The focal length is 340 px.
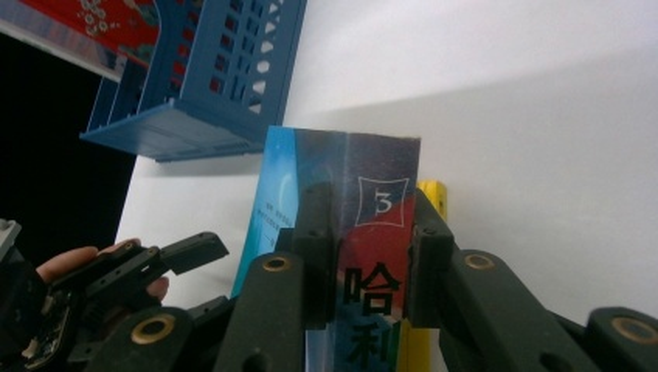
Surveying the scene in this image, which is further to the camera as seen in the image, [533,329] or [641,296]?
[641,296]

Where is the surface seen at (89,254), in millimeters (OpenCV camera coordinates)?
(-169, 49, 237)

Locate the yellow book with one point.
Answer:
[432,192]

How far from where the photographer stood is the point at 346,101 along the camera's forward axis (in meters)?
0.253

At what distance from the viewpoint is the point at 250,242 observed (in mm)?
219

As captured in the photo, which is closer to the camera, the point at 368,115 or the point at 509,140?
the point at 509,140

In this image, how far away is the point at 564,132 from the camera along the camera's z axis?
6.16 inches

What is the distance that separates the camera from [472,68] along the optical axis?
19.3 cm

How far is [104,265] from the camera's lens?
229mm

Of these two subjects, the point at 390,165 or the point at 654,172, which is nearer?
the point at 390,165

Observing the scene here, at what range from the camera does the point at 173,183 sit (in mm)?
414

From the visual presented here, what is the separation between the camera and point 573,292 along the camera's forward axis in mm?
141

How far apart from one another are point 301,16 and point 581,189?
0.882 feet

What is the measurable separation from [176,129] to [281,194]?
0.481 feet

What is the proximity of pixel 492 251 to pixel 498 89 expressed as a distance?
8.7cm

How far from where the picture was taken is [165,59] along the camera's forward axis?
0.302 metres

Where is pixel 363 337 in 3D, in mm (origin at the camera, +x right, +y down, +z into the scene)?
(9, 37, 81)
